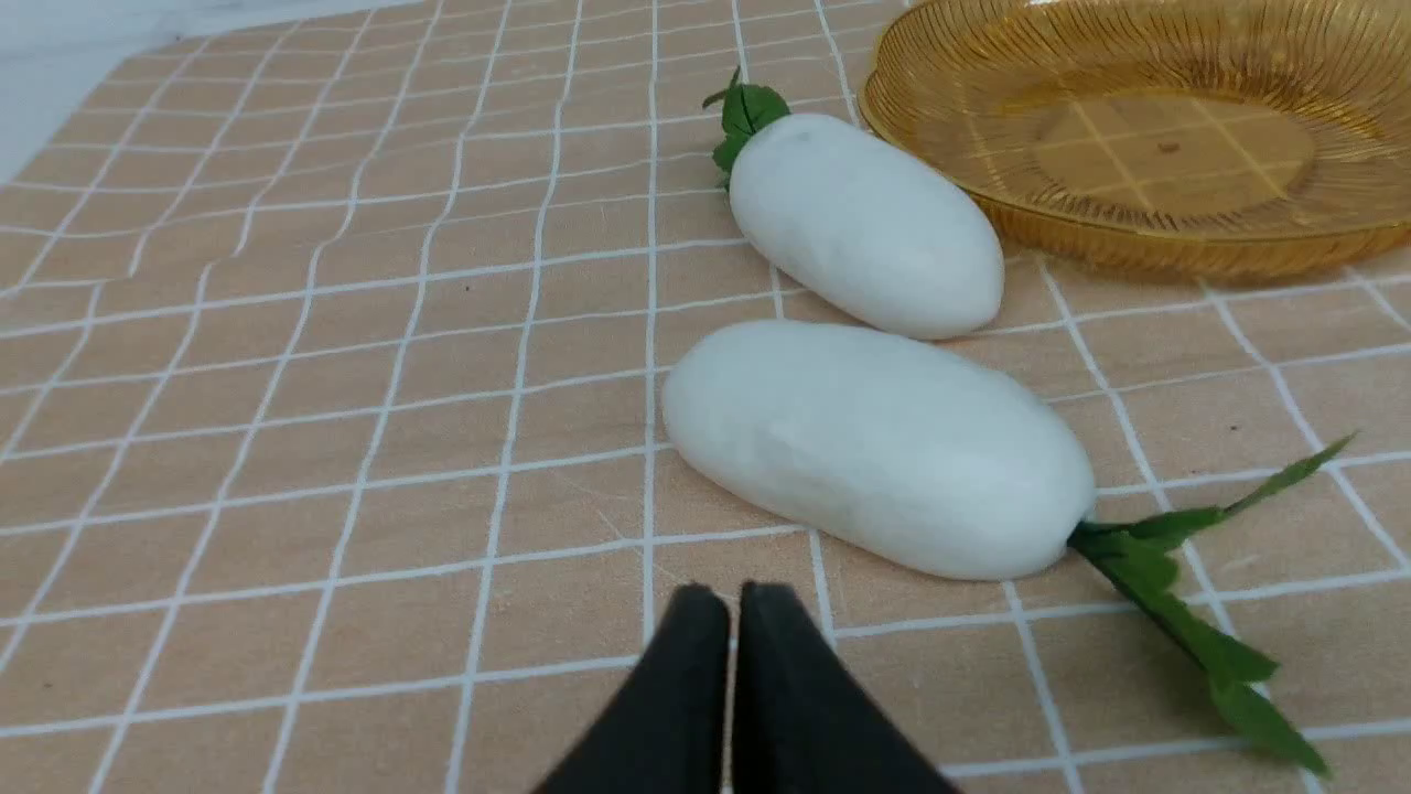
(1) How far does the camera sit from the radish @ (850,213)? Round it.
Solution: Roughly 0.33 m from the viewpoint.
(2) Quick check: the radish @ (850,213) wider than 0.024 m? Reply YES or NO.
Solution: YES.
(3) Tell me the distance between the radish @ (850,213) and the amber plate @ (1169,136). Round it.
Solution: It's about 0.17 m.
